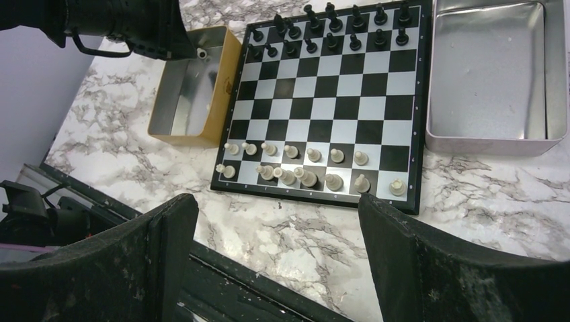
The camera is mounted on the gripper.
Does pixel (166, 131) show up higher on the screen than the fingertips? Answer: Yes.
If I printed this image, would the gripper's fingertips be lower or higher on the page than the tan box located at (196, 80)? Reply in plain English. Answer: In the image, the gripper's fingertips appear lower than the tan box located at (196, 80).
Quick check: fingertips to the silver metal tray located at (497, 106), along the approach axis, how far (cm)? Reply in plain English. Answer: The axial distance from the jaws to the silver metal tray located at (497, 106) is 17.1 centimeters.
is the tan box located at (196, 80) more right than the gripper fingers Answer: No
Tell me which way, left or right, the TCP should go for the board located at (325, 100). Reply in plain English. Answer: The board located at (325, 100) lies to the gripper's right.
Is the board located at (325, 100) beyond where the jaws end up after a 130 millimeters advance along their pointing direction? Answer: Yes
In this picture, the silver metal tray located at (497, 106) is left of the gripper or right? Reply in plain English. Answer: For alignment with the silver metal tray located at (497, 106), the direction of travel is right.
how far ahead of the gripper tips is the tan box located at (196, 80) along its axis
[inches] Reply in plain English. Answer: The approach depth from the fingertips to the tan box located at (196, 80) is about 14.2 inches.
